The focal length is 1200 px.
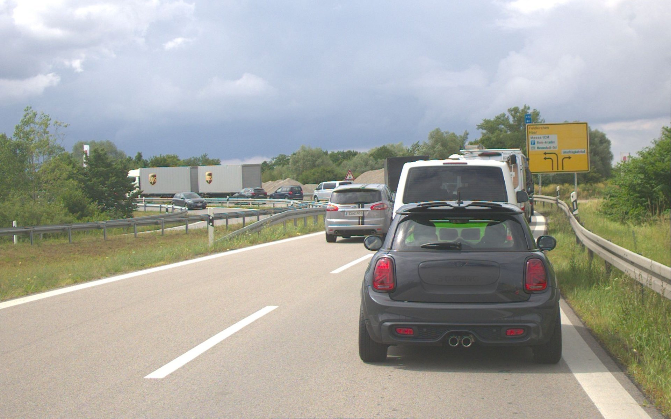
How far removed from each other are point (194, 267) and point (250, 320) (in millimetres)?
9592

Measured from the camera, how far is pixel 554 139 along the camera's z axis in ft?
257

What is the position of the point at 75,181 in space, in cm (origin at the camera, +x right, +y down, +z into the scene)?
(-1724, -158, 7999)

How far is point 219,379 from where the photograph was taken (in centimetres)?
971

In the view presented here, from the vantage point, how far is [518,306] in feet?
32.4

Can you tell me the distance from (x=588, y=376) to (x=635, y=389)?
2.59 feet

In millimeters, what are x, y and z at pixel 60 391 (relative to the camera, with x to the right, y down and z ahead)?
(-2091, 1421, 9171)

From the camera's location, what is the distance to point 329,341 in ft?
39.3

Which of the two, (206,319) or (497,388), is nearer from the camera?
(497,388)

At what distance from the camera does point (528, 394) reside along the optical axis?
29.6ft

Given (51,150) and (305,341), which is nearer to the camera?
(305,341)

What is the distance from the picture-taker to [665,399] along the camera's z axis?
8.57 m

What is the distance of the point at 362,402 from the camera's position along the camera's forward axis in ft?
28.2

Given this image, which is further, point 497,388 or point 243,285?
point 243,285

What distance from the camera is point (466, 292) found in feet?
32.6

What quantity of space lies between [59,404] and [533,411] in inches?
132

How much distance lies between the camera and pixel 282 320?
14.1 m

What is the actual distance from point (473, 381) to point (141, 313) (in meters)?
6.60

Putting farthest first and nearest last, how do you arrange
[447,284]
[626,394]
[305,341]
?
[305,341] → [447,284] → [626,394]

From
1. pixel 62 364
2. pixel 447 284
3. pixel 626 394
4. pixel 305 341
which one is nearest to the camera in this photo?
pixel 626 394

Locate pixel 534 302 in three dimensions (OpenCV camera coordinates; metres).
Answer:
(1.66, 0.80, 9.87)

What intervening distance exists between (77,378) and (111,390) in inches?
27.5

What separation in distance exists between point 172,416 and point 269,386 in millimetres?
1411
